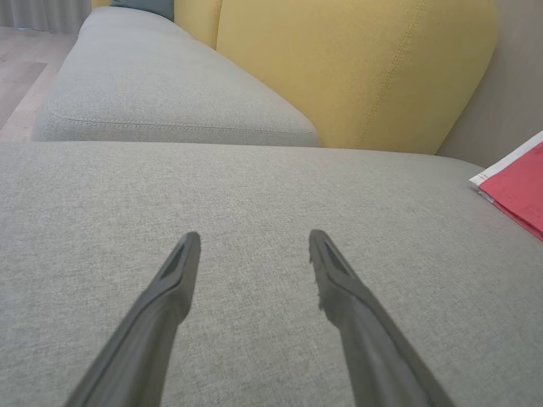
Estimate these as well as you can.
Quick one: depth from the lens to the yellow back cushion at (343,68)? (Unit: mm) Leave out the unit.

633

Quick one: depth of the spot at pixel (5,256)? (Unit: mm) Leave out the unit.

138

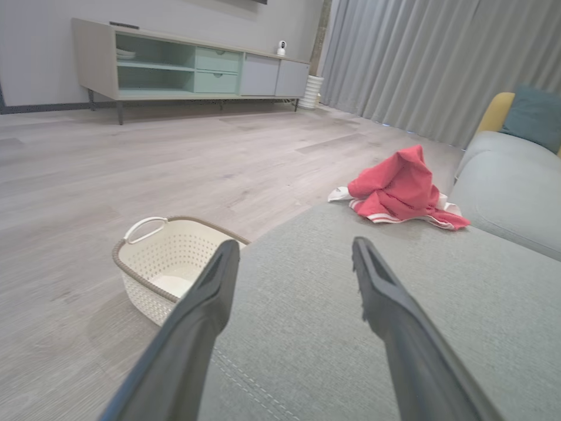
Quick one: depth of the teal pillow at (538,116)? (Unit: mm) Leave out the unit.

2116

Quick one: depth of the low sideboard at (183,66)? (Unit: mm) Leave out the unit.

1965

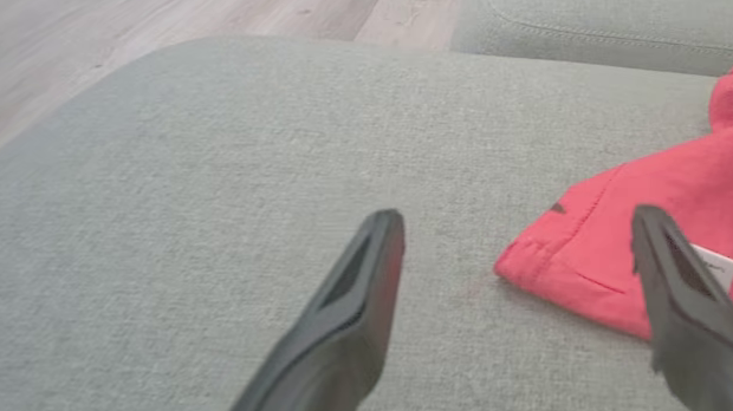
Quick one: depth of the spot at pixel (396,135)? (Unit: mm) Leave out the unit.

316

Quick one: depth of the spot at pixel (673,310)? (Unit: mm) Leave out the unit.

73

